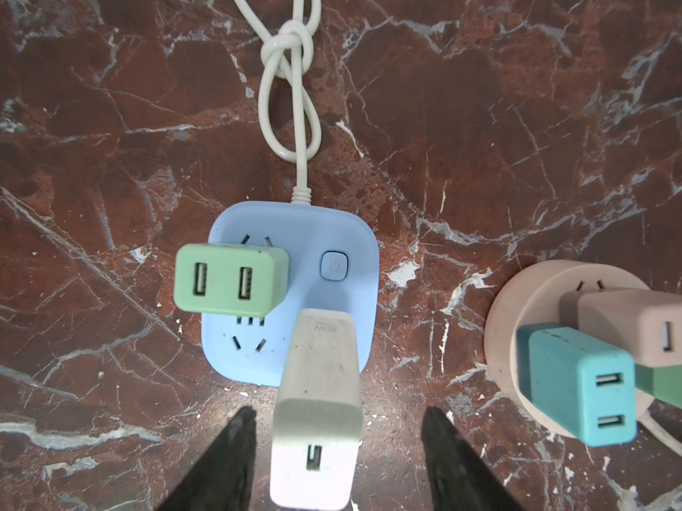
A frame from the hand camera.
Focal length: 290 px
Operator: Would a person carrying the light green plug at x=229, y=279 over to the teal adapter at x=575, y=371 have to move it toward the right or the left side of the photo?
Robot: right
Operator: As seen in the frame, should the teal adapter be carried up or down to reach the light green plug?
Robot: up
